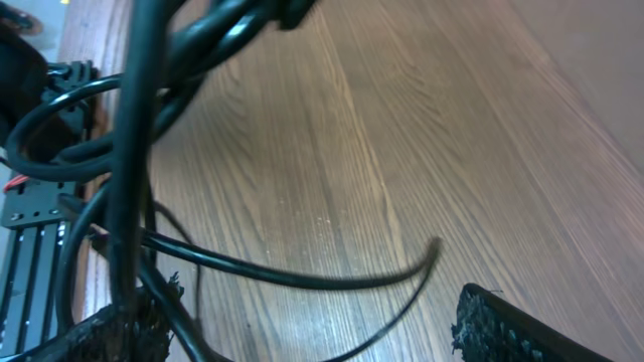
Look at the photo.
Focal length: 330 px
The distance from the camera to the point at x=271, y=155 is 0.438 m.
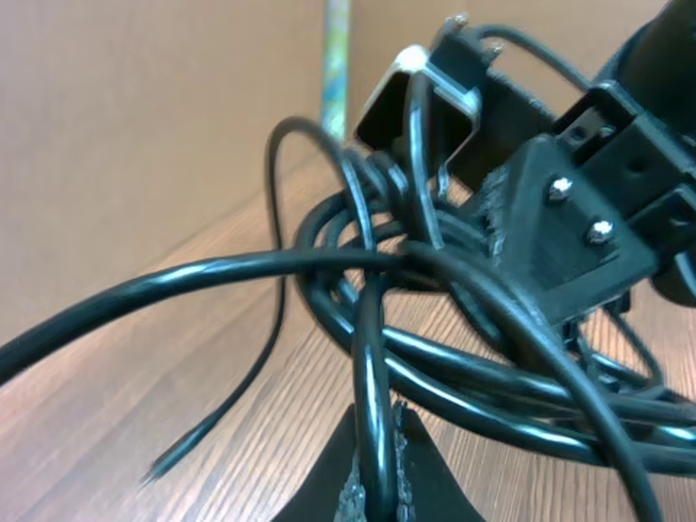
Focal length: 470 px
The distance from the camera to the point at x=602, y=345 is 0.566 m.
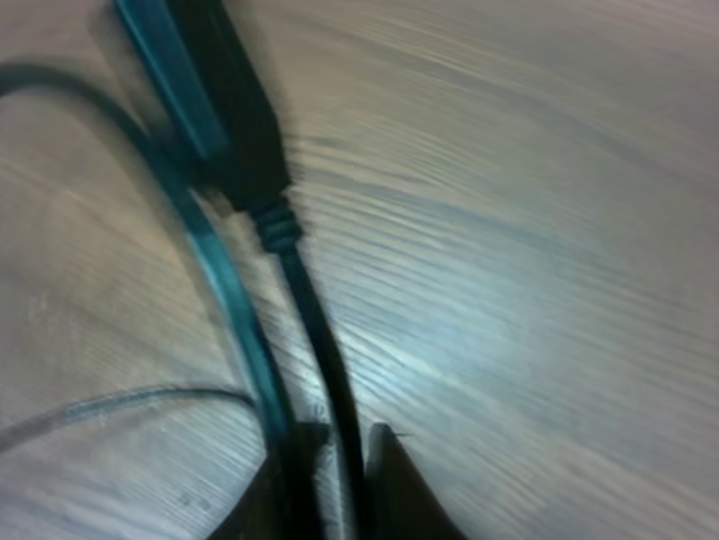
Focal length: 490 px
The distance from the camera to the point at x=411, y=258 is 0.343 m.
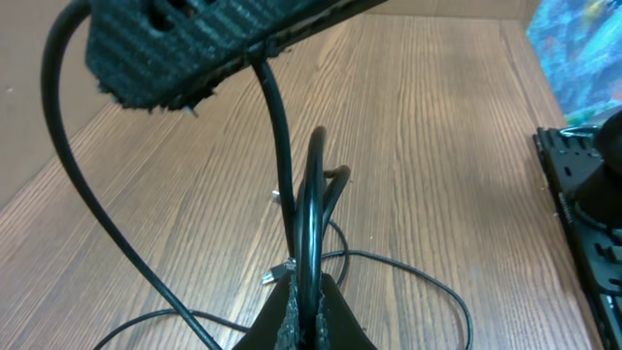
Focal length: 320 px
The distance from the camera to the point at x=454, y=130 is 0.495 m.
